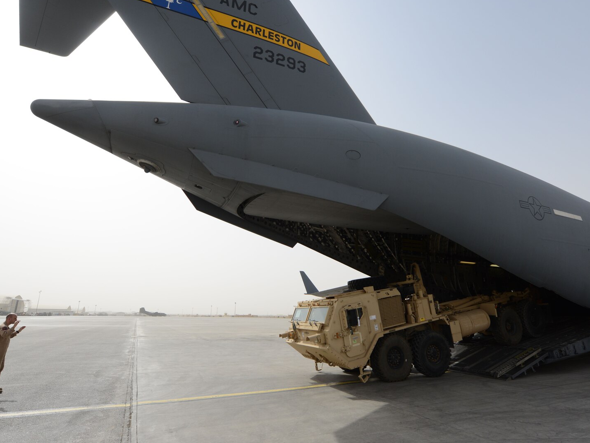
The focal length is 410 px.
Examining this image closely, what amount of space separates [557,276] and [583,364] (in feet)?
10.1

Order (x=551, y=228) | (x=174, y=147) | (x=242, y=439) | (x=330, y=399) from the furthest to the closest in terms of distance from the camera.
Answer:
(x=551, y=228) → (x=330, y=399) → (x=174, y=147) → (x=242, y=439)

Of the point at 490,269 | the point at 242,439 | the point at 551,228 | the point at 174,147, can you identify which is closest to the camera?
the point at 242,439

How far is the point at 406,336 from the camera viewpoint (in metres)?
7.39

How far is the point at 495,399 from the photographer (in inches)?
223

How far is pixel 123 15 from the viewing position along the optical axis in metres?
5.06

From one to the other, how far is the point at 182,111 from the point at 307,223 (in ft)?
11.5

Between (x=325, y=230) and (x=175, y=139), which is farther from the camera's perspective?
(x=325, y=230)

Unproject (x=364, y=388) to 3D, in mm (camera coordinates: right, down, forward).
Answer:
(1140, 2696, 6627)

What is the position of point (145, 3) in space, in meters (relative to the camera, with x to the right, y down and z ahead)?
(-1.81, -2.64, 5.11)

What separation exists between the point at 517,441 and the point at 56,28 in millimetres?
7023

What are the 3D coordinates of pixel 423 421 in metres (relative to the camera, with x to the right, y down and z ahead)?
(1.46, 2.27, 4.62)

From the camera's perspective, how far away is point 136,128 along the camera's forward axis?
479 cm

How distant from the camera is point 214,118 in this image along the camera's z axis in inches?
198

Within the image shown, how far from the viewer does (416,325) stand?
289 inches

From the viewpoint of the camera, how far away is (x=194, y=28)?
211 inches

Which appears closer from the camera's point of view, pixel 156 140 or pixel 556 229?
pixel 156 140

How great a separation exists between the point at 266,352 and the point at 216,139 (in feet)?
29.4

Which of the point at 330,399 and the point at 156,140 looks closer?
the point at 156,140

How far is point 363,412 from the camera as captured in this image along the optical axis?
5.10 m

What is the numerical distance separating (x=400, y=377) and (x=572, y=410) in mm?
2649

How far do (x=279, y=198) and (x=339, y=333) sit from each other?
8.58 ft

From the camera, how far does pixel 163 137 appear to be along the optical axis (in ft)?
16.0
